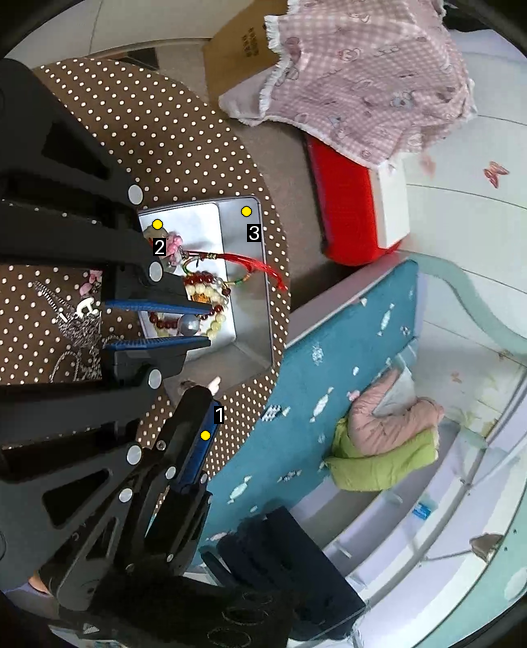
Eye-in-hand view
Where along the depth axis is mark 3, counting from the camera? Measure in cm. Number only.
16.5

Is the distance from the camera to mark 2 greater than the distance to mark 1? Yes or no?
yes

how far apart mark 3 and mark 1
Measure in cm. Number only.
14.9

